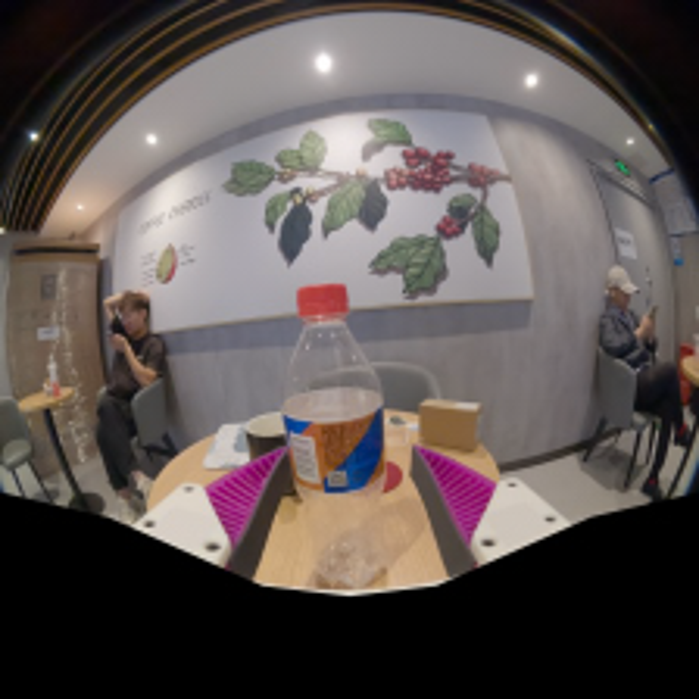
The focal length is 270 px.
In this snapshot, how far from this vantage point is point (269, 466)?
0.441 feet

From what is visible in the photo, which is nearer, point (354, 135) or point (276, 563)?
point (276, 563)

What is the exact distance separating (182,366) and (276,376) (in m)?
0.703

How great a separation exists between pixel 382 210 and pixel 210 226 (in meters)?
1.017

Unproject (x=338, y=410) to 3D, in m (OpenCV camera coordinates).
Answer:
(-0.006, 0.033, 0.143)

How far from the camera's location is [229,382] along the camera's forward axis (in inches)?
59.35

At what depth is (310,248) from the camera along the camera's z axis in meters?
1.304

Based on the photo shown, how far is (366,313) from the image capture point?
1335mm

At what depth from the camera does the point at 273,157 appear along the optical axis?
4.137ft

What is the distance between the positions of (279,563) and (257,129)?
2.012 metres

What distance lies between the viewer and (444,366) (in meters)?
1.322

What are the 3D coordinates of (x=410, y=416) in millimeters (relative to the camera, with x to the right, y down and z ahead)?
(132, 149, 574)

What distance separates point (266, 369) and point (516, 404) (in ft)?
4.616

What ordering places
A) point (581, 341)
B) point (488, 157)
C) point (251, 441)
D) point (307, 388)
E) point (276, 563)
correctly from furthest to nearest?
1. point (581, 341)
2. point (488, 157)
3. point (251, 441)
4. point (276, 563)
5. point (307, 388)

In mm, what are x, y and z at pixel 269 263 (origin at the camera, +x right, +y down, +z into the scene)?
(-420, -445, 1349)

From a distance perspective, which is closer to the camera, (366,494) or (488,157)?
(366,494)

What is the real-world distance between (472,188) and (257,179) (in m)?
1.193

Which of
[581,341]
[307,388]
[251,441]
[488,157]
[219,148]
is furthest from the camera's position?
[219,148]

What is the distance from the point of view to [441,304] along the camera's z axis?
4.170 ft

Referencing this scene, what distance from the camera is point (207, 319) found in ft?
4.792

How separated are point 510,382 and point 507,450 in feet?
1.423

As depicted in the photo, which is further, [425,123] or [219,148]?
[219,148]

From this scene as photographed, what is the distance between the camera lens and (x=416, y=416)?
56.5 cm
